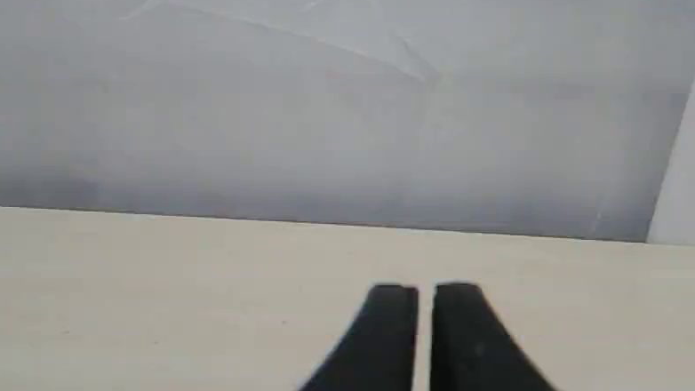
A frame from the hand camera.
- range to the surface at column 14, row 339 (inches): 20.8
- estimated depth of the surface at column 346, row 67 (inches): 28.3
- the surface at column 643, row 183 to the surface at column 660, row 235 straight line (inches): 2.3
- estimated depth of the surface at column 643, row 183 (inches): 29.6
